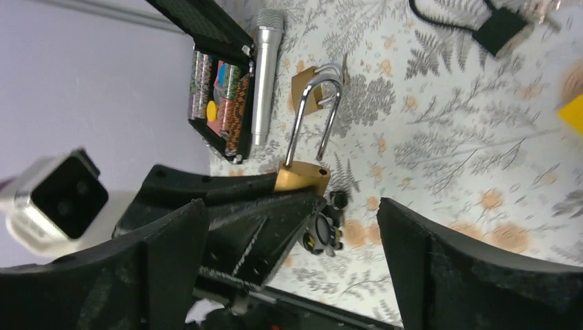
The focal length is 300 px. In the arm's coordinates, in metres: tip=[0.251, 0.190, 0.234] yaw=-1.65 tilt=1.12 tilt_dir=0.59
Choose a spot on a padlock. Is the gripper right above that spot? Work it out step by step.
Padlock: at (301, 177)
Going straight down, the gripper lands at: (479, 173)
Gap right in the picture: about -0.013 m
Gap up in the picture: about 0.011 m
Picture right, in the arm's axes = (cos(yaw), sin(yaw)) = (cos(-1.65), sin(-1.65)) = (-0.079, -0.997)
Picture up, in the arm's axes = (-sin(yaw), cos(yaw)) = (0.997, -0.079)
Move = gap right * picture right + gap up * picture up = -0.013 * (-0.079, -0.997) + 0.011 * (0.997, -0.079) = (0.012, 0.012) m
Target = tip + move = (0.251, 0.190) + (0.012, 0.012) = (0.263, 0.202) m
Length of the move = sqrt(0.012^2 + 0.012^2) = 0.017 m
Lined up (within 0.02 m)? 0.017 < 0.02, so yes
